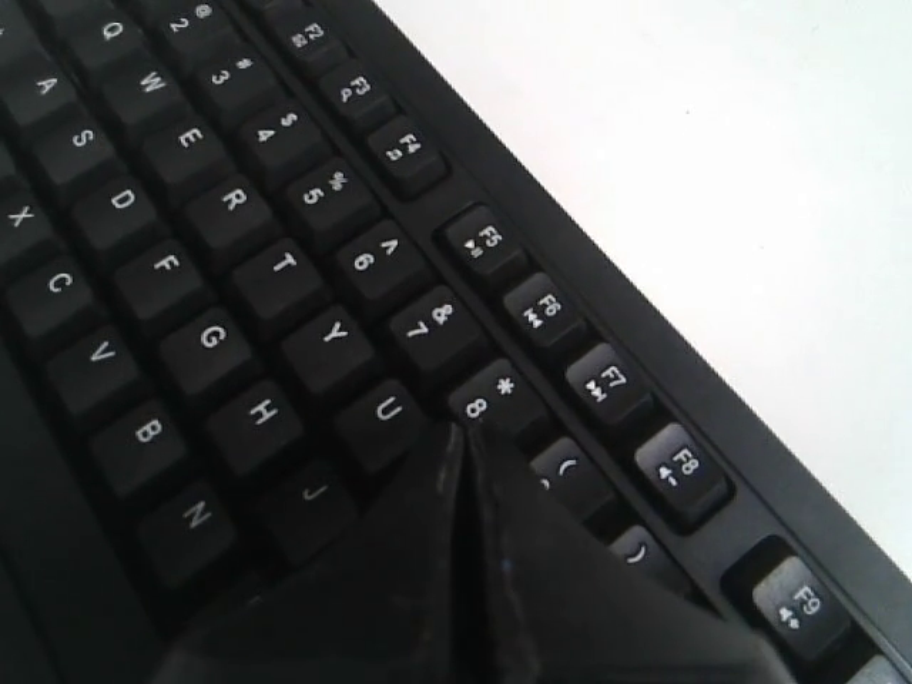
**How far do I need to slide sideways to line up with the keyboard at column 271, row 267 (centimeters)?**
Left by 3.8 cm.

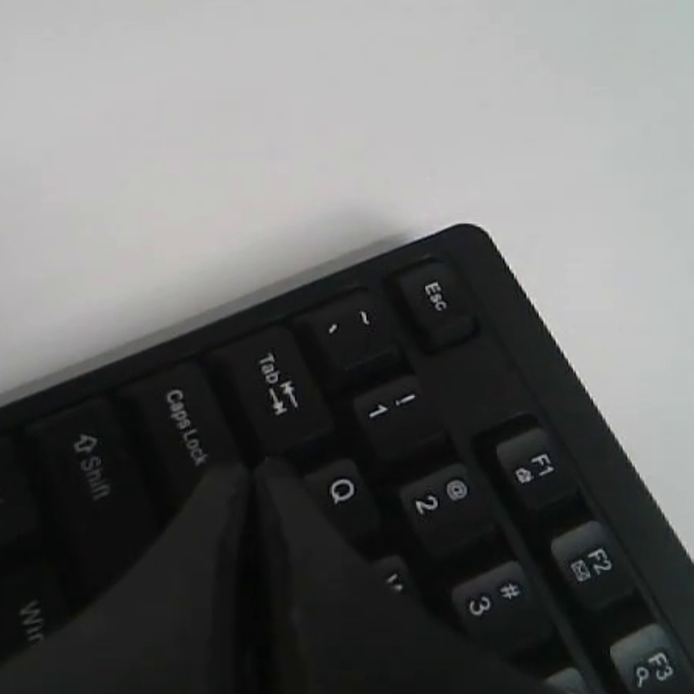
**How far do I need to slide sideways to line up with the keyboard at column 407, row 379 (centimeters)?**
Right by 3.1 cm.

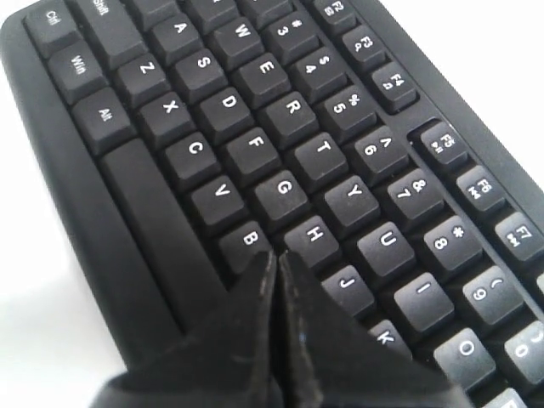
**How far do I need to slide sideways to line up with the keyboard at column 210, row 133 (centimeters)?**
Left by 2.3 cm.

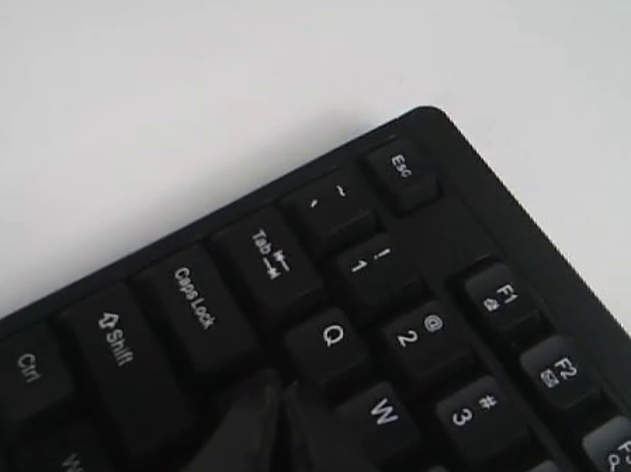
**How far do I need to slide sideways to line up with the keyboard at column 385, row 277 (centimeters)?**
Right by 2.4 cm.

